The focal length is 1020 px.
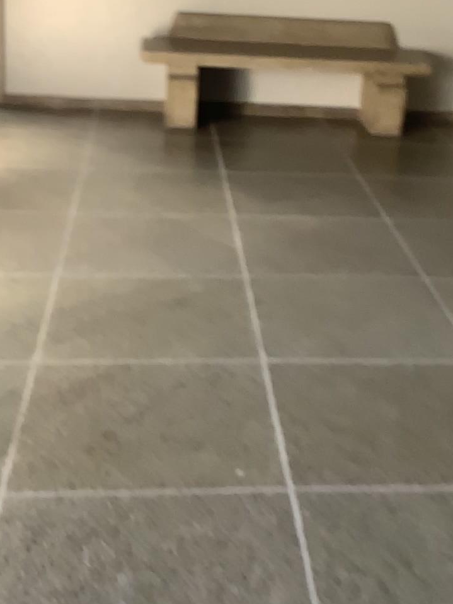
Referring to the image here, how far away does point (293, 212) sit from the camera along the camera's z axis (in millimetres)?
4498

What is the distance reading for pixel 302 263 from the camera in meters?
3.93

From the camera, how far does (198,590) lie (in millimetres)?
2204

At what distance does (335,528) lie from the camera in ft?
7.90

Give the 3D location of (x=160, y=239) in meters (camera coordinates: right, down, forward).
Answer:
(-0.26, -0.25, 4.10)

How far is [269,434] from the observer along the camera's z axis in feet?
9.12

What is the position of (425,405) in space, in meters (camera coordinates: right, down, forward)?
(0.57, 0.30, 2.96)

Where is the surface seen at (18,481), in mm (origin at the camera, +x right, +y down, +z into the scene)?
(-497, 425, 2533)

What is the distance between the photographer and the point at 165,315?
3.44 metres

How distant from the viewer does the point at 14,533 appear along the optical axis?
2.35m

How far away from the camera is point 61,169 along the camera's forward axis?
4909 millimetres

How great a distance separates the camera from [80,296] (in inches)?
140
